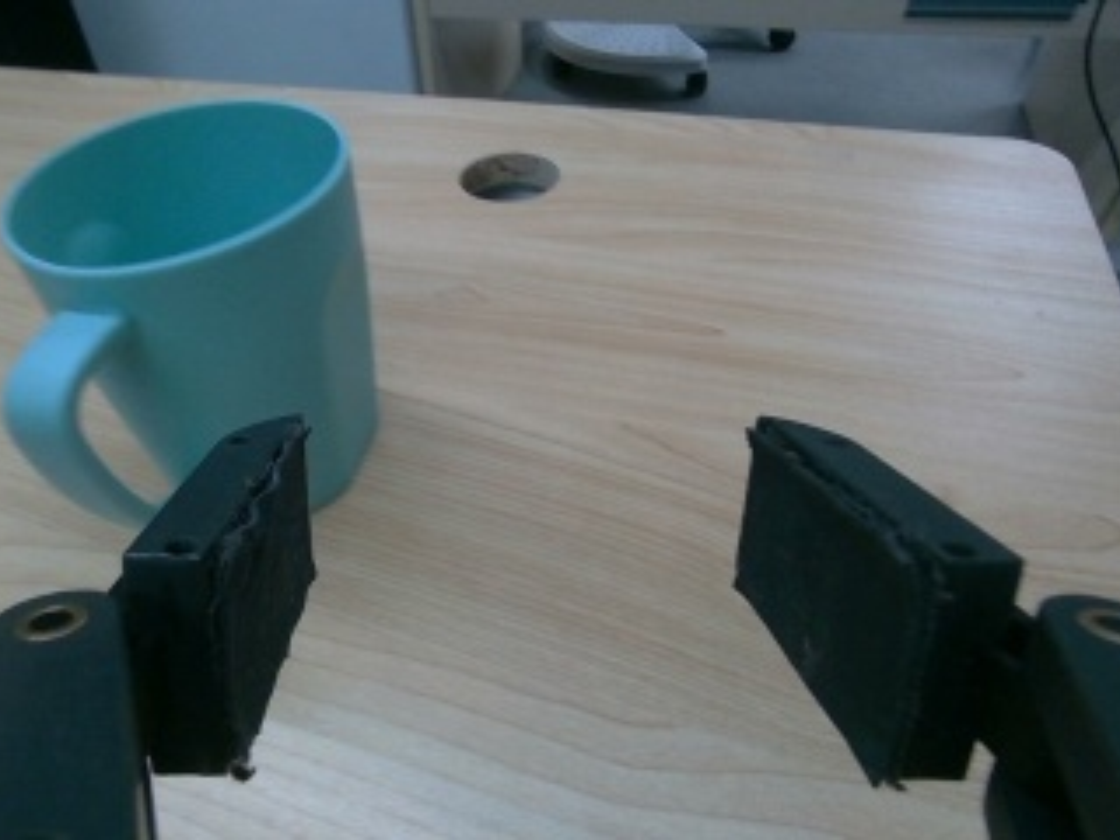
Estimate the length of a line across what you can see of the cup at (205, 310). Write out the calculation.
True span ≈ 8.1 cm
Opposite edges: (46, 323), (367, 297)
Span in the image = √((367 − 46)² + (323 − 297)²) = 322 px
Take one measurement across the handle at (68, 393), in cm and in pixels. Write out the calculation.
True span ≈ 4.5 cm
Opposite edges: (58, 313), (84, 507)
Span in the image = √((84 − 58)² + (507 − 313)²) = 196 px
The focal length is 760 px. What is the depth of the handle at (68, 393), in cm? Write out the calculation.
Depth = focal length × true span / span in the image = 760 × 4.5 / 196 = 17.4 cm
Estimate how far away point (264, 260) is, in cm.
17.4
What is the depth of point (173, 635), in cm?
6.9
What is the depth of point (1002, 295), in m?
0.284
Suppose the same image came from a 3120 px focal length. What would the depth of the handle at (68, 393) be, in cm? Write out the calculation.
Depth = focal length × true span / span in the image = 3120 × 4.5 / 196 = 71.6 cm
